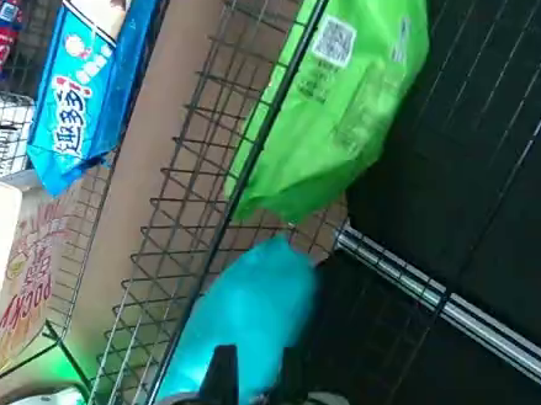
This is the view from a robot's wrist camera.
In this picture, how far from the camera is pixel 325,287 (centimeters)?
Roughly 97.9 cm from the viewpoint.
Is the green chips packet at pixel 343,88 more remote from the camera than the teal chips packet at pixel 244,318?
Nope
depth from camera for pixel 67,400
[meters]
Around 0.664 m.
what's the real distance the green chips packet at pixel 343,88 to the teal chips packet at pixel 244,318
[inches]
approx 4.5 in
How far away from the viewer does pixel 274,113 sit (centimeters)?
About 15.3 cm.
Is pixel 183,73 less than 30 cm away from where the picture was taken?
Nope
